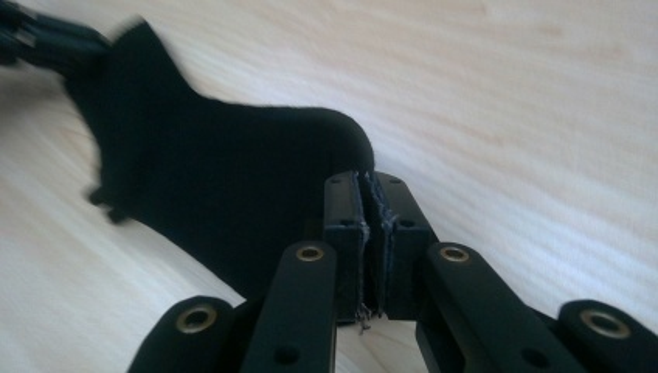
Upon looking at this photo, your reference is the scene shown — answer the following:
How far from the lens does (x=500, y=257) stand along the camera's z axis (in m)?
0.17

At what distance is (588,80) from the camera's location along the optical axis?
20.3cm

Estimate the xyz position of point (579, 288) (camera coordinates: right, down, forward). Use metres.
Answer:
(0.120, 0.049, 0.159)

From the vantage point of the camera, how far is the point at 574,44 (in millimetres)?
214

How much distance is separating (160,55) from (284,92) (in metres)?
0.10

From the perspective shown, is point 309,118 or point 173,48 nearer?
point 309,118

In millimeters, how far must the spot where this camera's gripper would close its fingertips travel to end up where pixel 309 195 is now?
70

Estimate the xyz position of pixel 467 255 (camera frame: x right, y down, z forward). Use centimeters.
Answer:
(2.9, 1.4, 7.0)

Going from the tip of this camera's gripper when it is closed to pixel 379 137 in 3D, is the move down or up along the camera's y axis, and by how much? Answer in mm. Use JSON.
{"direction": "up", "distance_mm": 36}

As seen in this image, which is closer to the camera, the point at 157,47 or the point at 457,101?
the point at 457,101

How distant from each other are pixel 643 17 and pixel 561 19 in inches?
1.86

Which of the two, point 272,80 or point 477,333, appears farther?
point 272,80

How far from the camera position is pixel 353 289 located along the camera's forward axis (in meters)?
0.08

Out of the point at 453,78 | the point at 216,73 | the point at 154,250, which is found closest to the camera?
the point at 154,250

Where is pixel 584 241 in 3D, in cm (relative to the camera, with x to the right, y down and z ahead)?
(12.8, 2.8, 16.7)

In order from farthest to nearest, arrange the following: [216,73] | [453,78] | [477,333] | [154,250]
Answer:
1. [216,73]
2. [453,78]
3. [154,250]
4. [477,333]

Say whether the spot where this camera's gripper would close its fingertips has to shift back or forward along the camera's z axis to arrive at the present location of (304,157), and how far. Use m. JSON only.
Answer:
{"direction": "forward", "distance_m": 0.075}

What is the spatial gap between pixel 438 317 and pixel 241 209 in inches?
5.33

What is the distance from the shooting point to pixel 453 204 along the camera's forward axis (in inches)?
7.17

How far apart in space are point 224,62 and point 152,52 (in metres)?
0.05

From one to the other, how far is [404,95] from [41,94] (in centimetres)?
26.6

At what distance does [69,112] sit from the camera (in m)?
0.24

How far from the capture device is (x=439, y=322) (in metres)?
0.07

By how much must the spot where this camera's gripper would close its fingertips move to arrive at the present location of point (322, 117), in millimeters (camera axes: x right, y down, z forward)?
(-13, -46, 84)

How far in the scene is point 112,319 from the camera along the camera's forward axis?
179 millimetres

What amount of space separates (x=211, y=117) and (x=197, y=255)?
0.09 meters

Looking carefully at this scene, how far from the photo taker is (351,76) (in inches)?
8.80
